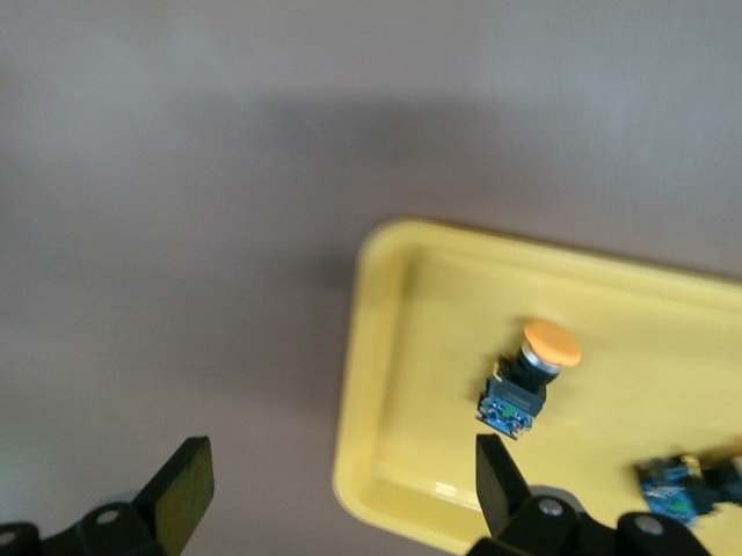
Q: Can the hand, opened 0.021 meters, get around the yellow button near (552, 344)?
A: no
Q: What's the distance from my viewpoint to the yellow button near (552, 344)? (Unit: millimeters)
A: 290 millimeters
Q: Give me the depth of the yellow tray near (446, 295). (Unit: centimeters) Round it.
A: 32 centimeters
